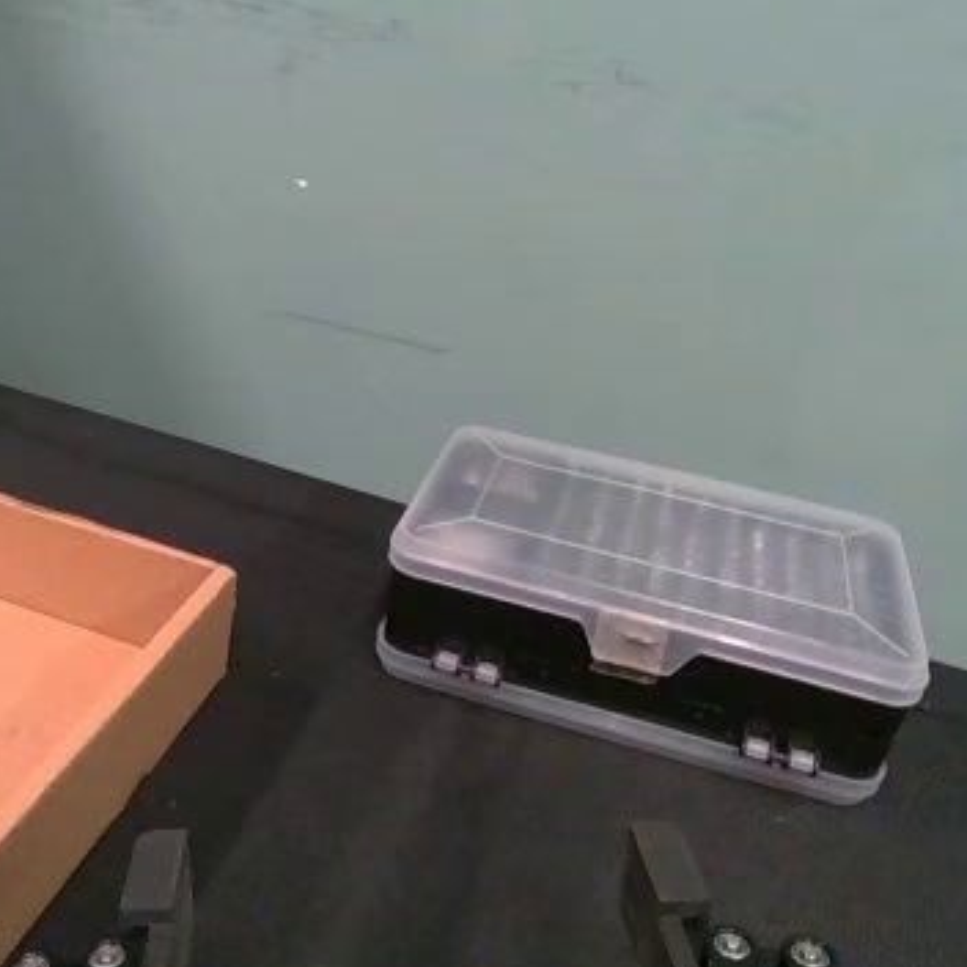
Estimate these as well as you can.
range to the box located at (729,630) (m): 0.304
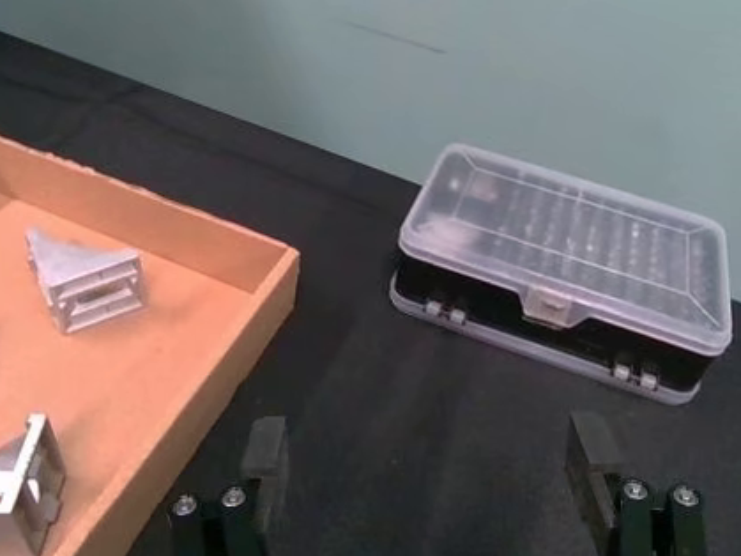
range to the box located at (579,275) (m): 0.324
